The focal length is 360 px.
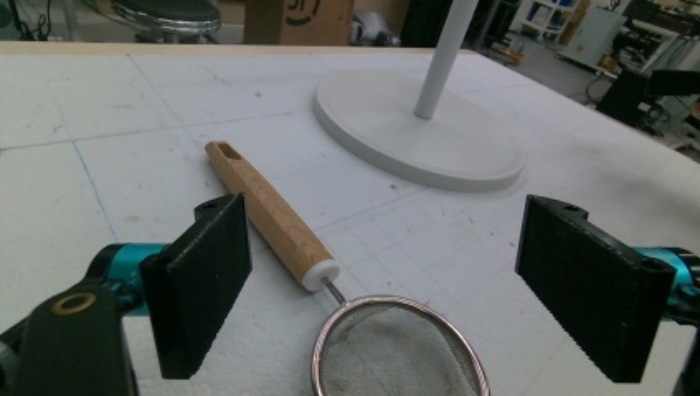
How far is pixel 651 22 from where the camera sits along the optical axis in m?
3.968

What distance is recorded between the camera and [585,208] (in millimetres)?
310

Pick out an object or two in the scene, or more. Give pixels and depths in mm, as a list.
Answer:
- wooden handle (269, 216): 183 mm
- strainer bowl (398, 350): 161 mm

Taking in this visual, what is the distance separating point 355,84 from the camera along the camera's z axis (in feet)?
1.216

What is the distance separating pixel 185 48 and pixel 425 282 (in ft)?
1.093

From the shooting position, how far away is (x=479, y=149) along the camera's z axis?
323mm

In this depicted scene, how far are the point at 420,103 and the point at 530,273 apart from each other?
27.0cm

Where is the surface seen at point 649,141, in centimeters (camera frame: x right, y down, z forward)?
(44.6, -8.5, 52.9)

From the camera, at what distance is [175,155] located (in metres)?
0.229

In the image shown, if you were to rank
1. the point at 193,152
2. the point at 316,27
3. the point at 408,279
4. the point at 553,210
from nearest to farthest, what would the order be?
the point at 553,210
the point at 408,279
the point at 193,152
the point at 316,27

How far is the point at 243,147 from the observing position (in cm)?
25.5

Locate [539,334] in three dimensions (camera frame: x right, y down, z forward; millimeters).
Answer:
(100, 72, 189)

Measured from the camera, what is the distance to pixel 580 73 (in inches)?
156.00

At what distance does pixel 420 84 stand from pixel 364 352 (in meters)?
0.340

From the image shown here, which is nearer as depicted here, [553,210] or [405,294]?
[553,210]

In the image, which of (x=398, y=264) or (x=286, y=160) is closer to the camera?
(x=398, y=264)

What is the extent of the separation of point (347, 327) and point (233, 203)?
0.095 metres

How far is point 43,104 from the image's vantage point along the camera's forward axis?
234 millimetres
